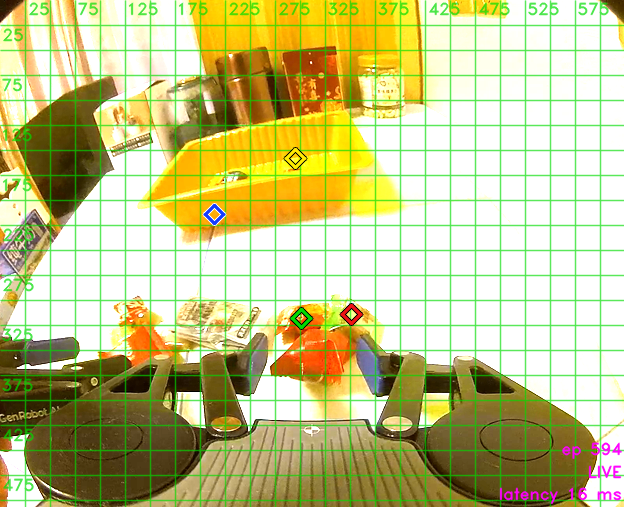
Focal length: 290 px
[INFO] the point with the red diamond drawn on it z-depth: 19.4 cm
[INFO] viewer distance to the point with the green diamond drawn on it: 20.5 cm
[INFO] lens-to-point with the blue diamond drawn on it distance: 32.3 cm
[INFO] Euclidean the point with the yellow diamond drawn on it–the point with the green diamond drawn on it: 32.0 cm
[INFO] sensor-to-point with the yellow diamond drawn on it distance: 44.3 cm
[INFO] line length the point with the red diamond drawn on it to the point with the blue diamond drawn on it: 21.3 cm
